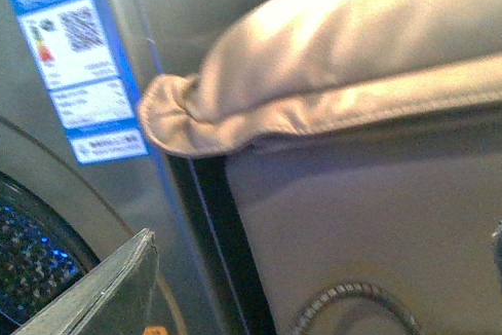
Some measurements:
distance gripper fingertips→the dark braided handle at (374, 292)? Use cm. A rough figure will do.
~21 cm.
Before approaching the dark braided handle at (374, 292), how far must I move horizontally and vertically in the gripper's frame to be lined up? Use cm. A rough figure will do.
Right by 6 cm; down by 16 cm.
